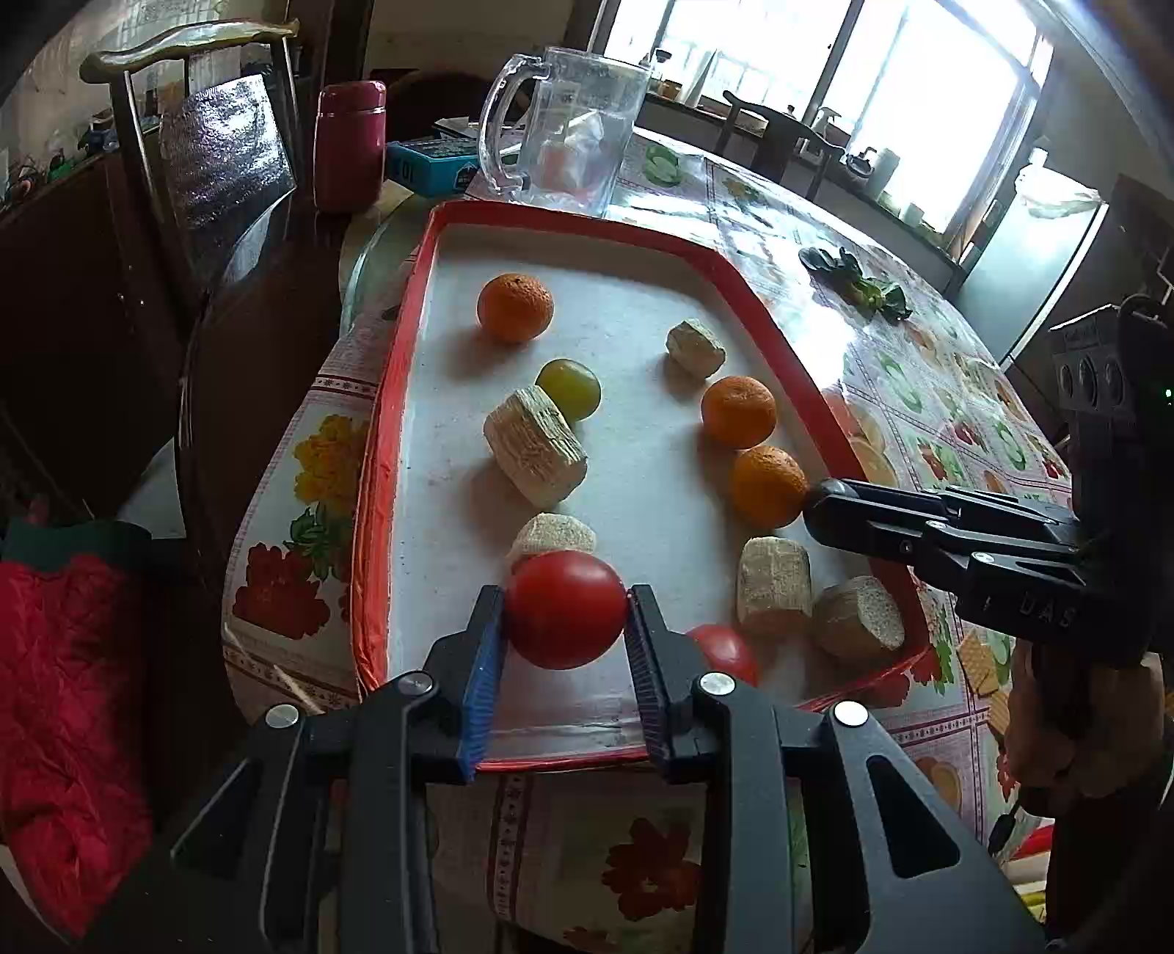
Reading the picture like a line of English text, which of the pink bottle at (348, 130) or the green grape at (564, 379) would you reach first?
the pink bottle
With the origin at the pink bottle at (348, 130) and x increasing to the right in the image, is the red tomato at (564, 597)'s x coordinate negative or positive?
positive
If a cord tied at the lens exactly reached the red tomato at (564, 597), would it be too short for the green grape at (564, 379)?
yes
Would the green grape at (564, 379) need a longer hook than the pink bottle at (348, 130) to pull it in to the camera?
no
